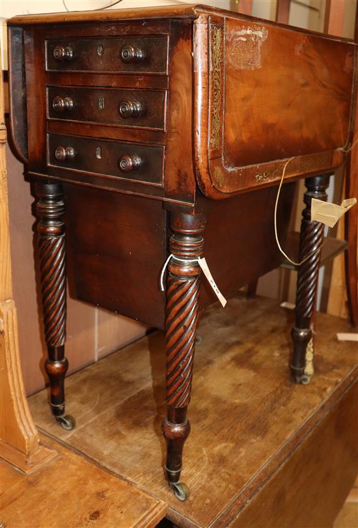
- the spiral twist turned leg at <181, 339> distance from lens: 1.3 meters
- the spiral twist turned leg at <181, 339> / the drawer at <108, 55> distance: 0.4 meters
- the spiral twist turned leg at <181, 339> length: 0.4 meters
